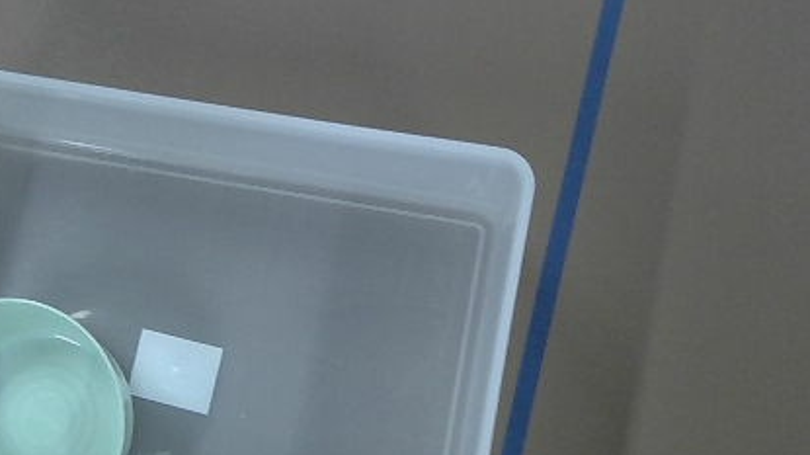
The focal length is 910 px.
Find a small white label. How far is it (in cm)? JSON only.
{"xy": [176, 370], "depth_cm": 47.3}
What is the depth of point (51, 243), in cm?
48.9
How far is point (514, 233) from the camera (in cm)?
36.4
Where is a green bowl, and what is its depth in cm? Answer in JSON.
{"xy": [10, 416], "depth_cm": 48.0}
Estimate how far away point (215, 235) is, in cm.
47.7
